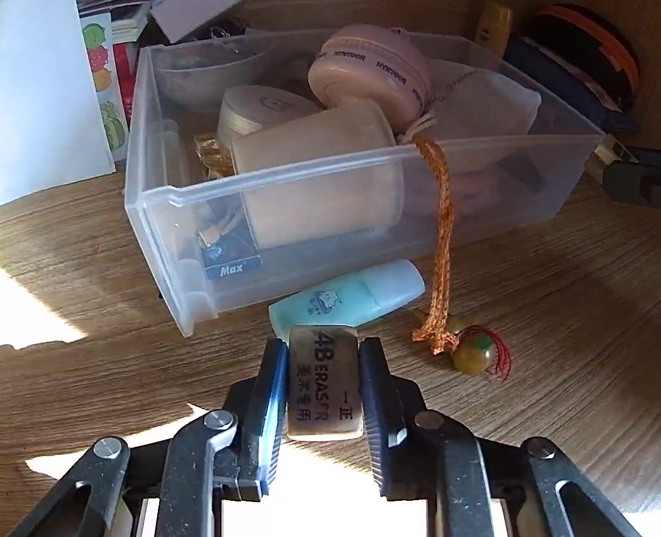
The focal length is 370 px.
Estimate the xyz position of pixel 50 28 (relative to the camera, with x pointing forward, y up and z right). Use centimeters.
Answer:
(12.7, 13.1, -15.5)

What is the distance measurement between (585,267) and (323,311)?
178 mm

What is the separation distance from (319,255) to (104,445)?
11.0cm

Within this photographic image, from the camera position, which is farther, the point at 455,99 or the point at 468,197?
the point at 455,99

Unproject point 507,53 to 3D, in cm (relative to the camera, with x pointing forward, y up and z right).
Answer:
(34.3, 24.8, 20.8)

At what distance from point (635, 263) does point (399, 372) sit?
21.4 cm

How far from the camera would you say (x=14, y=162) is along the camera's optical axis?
17.6 centimetres

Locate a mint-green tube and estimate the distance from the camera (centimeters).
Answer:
[349,296], 15.8 centimeters

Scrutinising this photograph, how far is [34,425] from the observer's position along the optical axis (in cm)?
11.2

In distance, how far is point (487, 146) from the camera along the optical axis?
0.135 meters

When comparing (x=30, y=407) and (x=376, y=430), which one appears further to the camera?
(x=30, y=407)

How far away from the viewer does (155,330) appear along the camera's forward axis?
152 mm

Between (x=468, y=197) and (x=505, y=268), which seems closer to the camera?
(x=468, y=197)

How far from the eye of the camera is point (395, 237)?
6.52 inches

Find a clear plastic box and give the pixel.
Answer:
[325,204]

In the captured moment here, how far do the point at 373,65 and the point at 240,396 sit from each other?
143 mm

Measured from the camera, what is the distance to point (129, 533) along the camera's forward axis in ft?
0.174

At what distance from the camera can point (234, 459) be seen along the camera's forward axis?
71 millimetres

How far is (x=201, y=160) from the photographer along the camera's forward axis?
207mm
